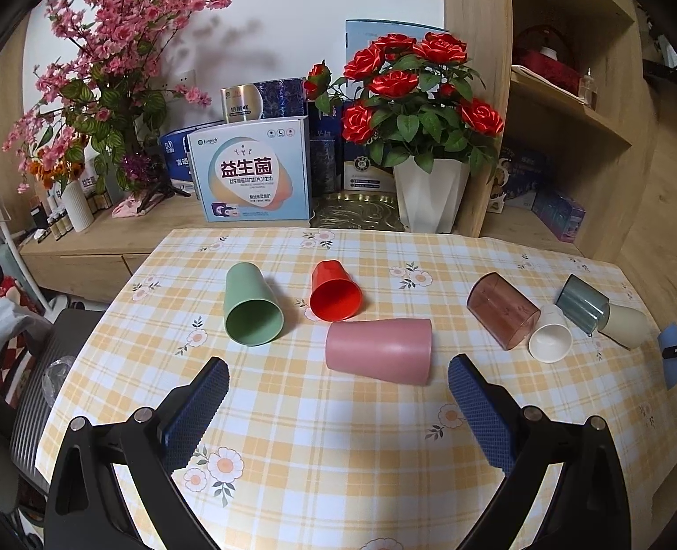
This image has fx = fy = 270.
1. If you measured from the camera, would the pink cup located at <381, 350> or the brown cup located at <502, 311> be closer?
Looks like the pink cup.
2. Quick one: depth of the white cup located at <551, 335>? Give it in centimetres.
Its depth is about 27.6 cm.
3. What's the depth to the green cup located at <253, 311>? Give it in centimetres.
Looks like 35.0 cm.
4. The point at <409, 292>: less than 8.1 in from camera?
no
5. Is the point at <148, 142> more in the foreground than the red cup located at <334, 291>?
no
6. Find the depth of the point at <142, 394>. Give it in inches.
I'd estimate 9.7 in.
